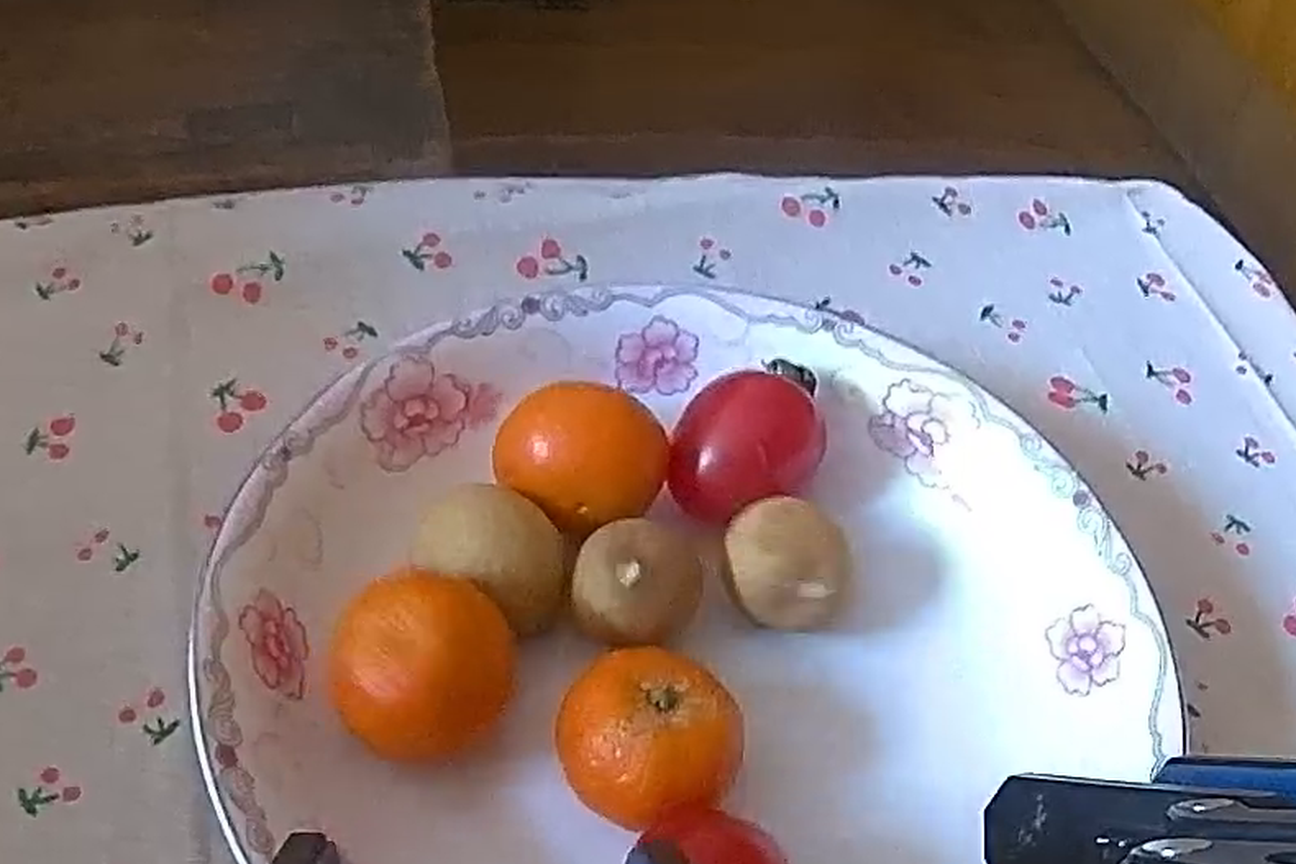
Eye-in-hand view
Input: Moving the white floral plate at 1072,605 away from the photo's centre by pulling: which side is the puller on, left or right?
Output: right
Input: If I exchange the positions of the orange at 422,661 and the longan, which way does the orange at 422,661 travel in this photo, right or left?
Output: right
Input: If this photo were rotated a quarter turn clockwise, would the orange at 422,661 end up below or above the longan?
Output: above
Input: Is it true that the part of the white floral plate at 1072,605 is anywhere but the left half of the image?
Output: yes
